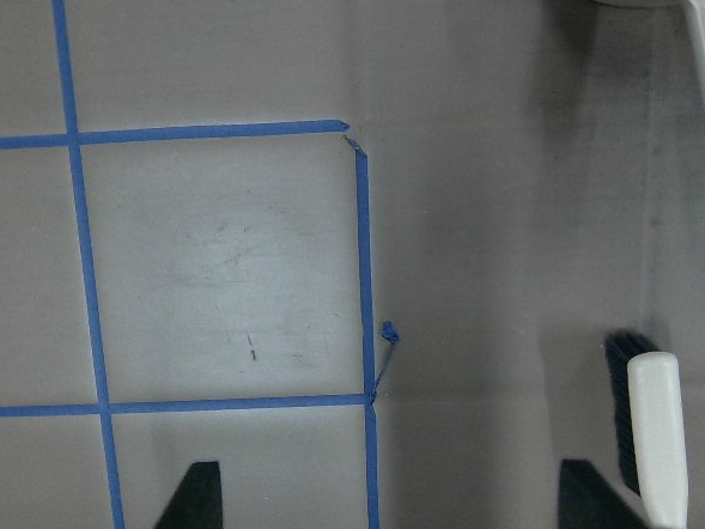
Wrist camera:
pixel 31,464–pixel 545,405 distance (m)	0.461
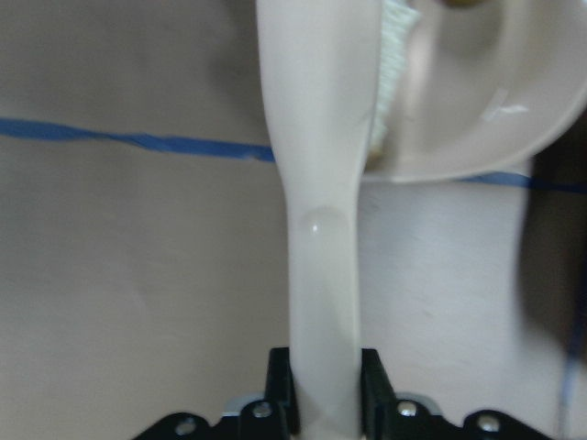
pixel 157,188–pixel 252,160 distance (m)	0.059
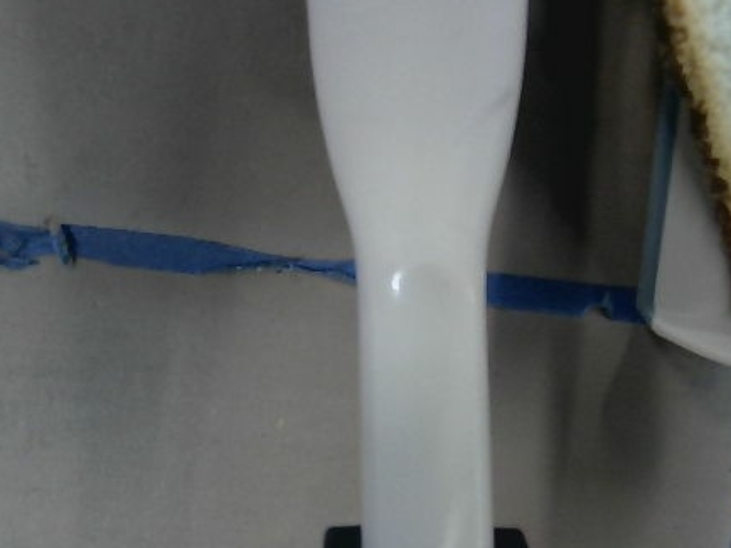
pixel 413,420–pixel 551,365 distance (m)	0.100
